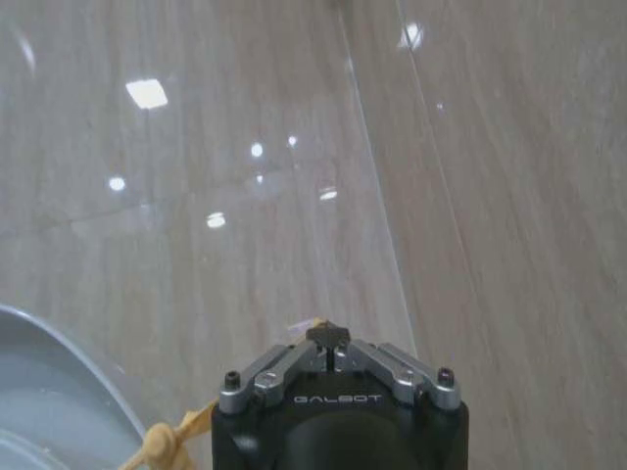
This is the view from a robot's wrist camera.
**Question:** Give me the depth of the point at [199, 83].
**Answer:** 77.7 centimeters

**Question:** What's the camera depth reading for the point at [296, 255]?
**Answer:** 70.0 centimeters

**Question:** Camera-to-point at [39, 266] range?
**Answer:** 67.8 centimeters

**Question:** What's the camera depth reading for the point at [36, 49]?
**Answer:** 77.9 centimeters

**Question:** Find the distance between the point at [281, 92] and the camera.
**Answer:** 77.9 centimeters

**Question:** depth of the point at [348, 105]
**Answer:** 78.1 centimeters

**Question:** What depth does the camera see the point at [60, 192] at?
**Answer:** 71.0 centimeters

**Question:** Now find how far the point at [281, 92] is from the point at [39, 266].
**Answer:** 61.2 centimeters

